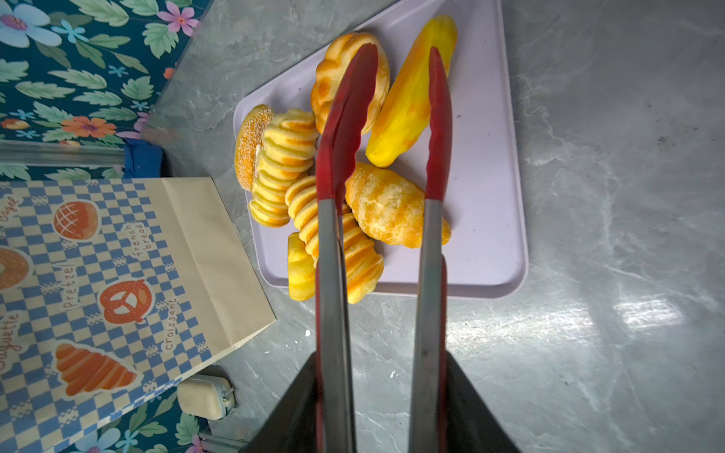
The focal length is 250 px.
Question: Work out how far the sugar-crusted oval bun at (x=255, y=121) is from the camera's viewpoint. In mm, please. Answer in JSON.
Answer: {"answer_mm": 307}

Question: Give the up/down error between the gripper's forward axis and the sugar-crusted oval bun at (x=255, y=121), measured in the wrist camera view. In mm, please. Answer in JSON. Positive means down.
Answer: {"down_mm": -48}

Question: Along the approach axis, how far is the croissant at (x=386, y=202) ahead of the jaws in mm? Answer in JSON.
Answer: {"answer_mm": 155}

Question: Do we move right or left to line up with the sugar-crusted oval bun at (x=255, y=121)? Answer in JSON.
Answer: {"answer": "left"}

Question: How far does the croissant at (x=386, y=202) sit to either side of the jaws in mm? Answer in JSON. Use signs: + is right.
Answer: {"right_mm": 10}

